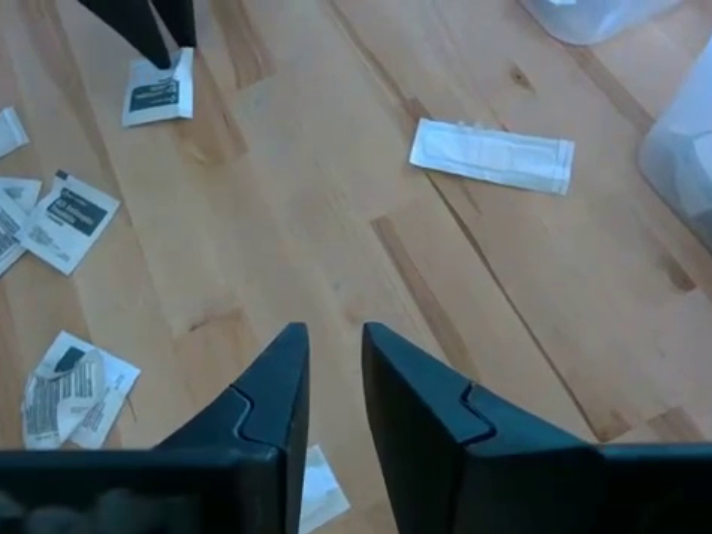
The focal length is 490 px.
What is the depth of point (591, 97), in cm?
29.2
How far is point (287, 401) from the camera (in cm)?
7.0
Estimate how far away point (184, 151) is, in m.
0.321
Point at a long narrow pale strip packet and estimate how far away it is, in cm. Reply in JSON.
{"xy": [501, 157], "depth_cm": 28.7}
